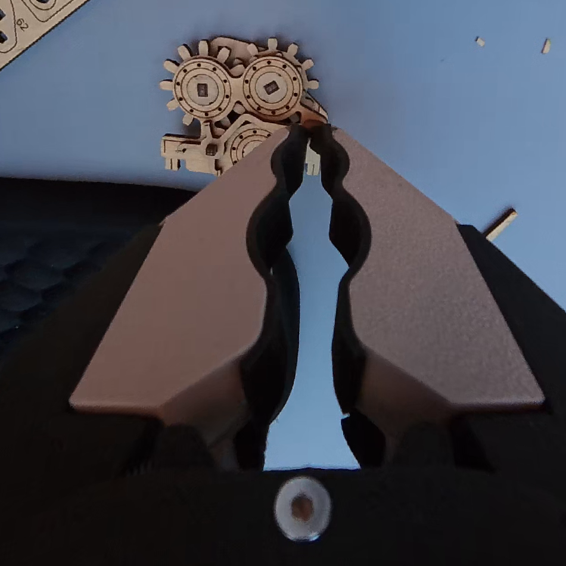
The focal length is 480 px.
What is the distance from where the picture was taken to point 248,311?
81mm

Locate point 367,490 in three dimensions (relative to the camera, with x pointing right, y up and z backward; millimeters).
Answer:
(9, -21, -58)

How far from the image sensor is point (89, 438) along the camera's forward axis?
0.068 m

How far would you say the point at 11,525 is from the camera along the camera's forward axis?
0.062m

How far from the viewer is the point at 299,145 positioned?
0.418 ft

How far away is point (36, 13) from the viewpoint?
0.144 metres

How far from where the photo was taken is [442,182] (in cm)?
16.9

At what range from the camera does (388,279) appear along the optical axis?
84mm

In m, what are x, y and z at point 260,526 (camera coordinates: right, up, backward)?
(-0.002, -0.023, -0.056)

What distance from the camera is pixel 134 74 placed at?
6.11 inches

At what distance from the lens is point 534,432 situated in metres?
0.065
